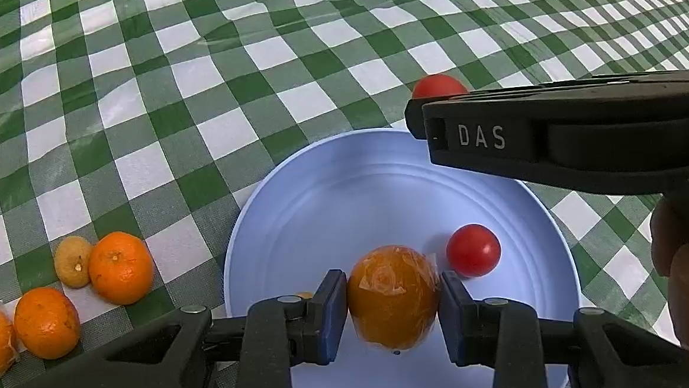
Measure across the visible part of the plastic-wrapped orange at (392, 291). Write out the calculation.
Actual size: about 3.5 cm
Endpoints: (392, 245), (392, 349)
Size in pixels = 349 - 245 = 104 px
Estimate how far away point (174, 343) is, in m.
0.076
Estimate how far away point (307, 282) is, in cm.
22.6
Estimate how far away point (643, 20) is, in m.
0.566
